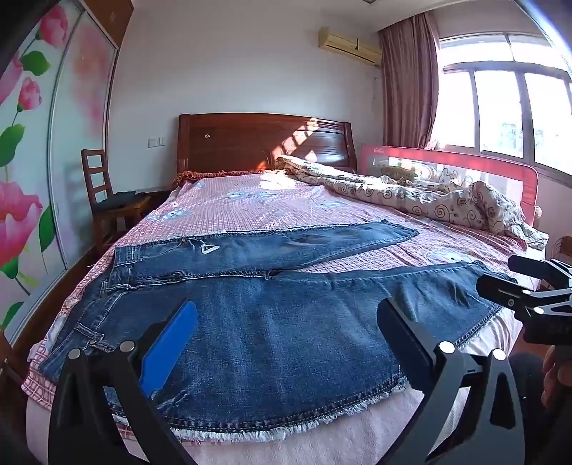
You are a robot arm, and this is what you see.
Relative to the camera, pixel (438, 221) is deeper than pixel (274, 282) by 38.6 centimeters.
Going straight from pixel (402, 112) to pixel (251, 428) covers 281.2 centimeters.
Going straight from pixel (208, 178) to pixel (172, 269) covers 121.6 centimeters.
